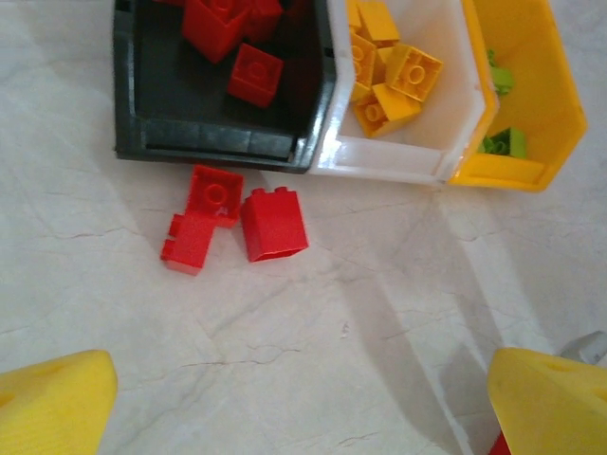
> Starting from the current fingertip position, how should the arm move in the gripper frame to reach the orange-yellow bin at (536, 85)?
Right: 224 millimeters, then up: 41 millimeters, then forward: 302 millimeters
> What's the horizontal offset of the white bin at (417, 159) from the tool tip in this view?
Right: 90 millimeters
> Vertical offset of the black bin at (218, 142) w.r.t. gripper axis, tool frame.
Up: 20 millimeters
> Does the TCP fall short of the black bin at (218, 142) after 64 millimeters along its heading? (Y/N)
Y
> Operator check: the black bin at (218, 142) left or right of TCP?
Left
> Along the approach direction, how far is the white bin at (417, 159) past the fingertips?
206 millimeters
